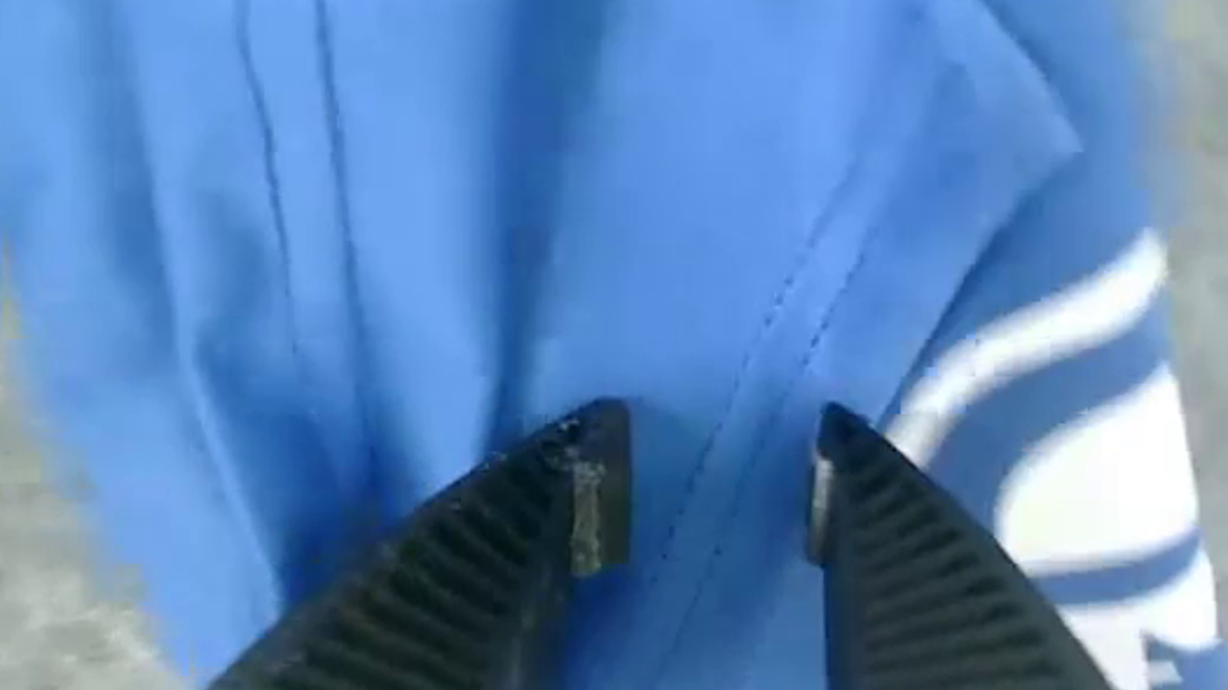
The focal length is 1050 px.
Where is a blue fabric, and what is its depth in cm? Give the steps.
Location: (700, 54)
Endpoints: (10, 264), (1163, 264)
Apparent size = 1163 - 10 = 1153 px
Real size ~ 13.3 cm
Distance from the camera = focal length * real size / apparent size = 1050 * 13.3 / 1153 = 12.1 cm
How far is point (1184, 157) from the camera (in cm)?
12.6
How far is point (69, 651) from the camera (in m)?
0.136
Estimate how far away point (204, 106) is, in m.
0.116
